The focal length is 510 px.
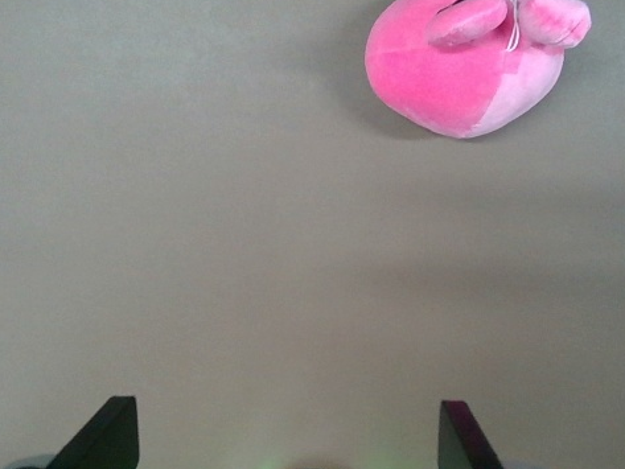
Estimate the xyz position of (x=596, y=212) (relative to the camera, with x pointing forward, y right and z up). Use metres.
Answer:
(0.587, 0.331, 0.026)

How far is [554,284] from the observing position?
61.1 cm

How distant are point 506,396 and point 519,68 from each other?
420mm

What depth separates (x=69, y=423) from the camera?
2.317ft

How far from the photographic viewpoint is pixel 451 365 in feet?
2.116

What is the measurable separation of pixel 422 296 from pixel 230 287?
0.778 feet

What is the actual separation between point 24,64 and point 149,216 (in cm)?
22.1

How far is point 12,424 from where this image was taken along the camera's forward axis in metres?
0.714

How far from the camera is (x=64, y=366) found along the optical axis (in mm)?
685

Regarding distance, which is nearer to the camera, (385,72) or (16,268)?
(385,72)

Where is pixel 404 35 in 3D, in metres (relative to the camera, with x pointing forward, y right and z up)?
(0.459, 0.083, 0.179)

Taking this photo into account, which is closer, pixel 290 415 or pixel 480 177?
pixel 480 177

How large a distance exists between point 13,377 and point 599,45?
0.831 meters

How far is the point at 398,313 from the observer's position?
63.3 centimetres

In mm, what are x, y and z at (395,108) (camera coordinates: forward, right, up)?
(526, 86, 129)

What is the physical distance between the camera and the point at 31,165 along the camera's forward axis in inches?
24.37

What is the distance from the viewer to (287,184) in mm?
603

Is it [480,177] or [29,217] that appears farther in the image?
[29,217]

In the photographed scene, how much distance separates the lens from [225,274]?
0.636m

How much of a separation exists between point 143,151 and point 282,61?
7.62 inches

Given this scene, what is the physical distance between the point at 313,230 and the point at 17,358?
1.440ft

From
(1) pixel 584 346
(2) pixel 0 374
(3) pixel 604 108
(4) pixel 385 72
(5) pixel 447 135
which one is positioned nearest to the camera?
(4) pixel 385 72

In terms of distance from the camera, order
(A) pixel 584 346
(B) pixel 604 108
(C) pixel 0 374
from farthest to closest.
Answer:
(C) pixel 0 374 → (A) pixel 584 346 → (B) pixel 604 108
